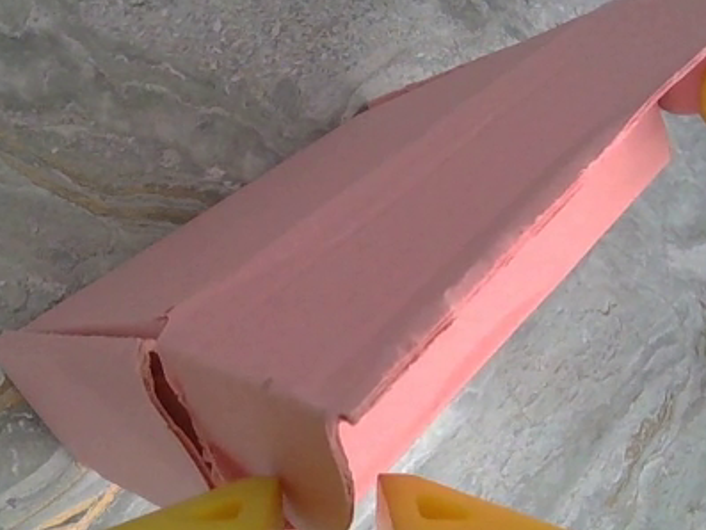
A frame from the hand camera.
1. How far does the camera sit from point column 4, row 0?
18.4 centimeters.
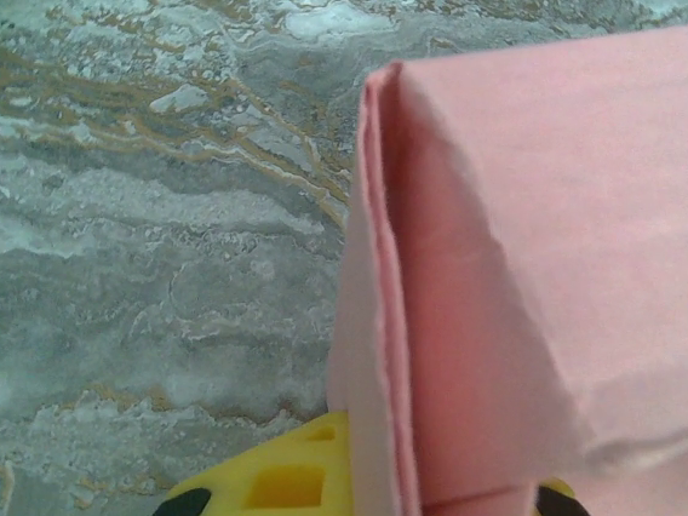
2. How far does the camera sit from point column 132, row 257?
12.8 centimeters.
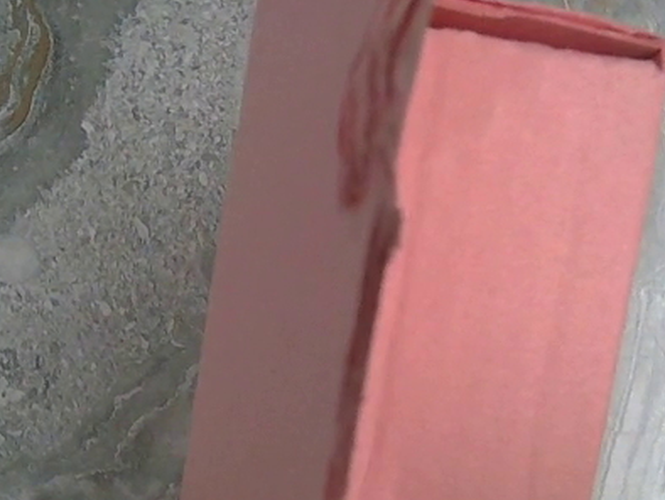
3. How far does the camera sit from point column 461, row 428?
6.3 centimeters.
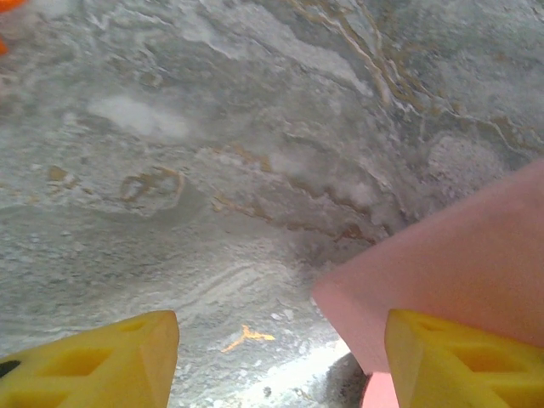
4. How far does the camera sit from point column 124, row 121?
11.7 centimeters.
